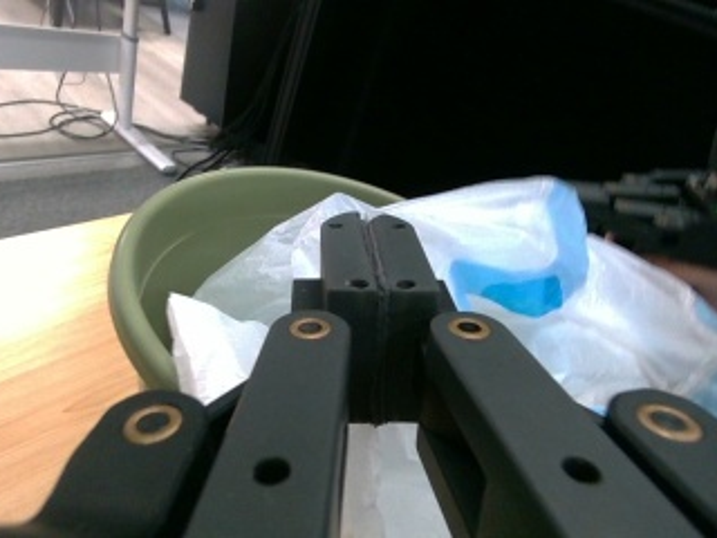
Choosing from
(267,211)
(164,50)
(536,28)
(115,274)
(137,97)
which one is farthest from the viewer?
(164,50)

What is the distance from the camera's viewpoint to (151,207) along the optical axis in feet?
0.71

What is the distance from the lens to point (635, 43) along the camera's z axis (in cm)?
103.4

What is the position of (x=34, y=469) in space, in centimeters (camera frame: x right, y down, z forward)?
(-20.5, 12.7, 29.4)

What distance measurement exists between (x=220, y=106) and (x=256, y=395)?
2007 mm

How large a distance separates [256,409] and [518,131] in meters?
1.32

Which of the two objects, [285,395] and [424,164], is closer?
[285,395]

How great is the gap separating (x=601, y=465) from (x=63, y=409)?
37.1 cm

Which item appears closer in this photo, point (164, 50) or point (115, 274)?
point (115, 274)

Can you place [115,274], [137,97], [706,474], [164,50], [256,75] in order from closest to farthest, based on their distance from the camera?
1. [706,474]
2. [115,274]
3. [256,75]
4. [137,97]
5. [164,50]

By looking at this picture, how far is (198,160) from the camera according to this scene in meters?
2.00

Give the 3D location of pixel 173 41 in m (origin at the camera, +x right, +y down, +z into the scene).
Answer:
(-1.255, -1.544, 3.202)

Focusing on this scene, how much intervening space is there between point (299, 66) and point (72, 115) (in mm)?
1074

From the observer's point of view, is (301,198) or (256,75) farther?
(256,75)

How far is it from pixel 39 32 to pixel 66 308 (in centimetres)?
164.0

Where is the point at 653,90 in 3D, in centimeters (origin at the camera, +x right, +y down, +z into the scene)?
(61.2, -37.1, 103.7)

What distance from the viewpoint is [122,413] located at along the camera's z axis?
59 millimetres

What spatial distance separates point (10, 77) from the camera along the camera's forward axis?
6.656ft

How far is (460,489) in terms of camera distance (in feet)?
0.24

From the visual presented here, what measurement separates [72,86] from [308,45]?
1.33m

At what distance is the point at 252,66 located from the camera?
1.80 meters

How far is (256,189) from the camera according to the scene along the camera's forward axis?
11.43 inches

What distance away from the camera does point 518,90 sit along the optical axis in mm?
1232
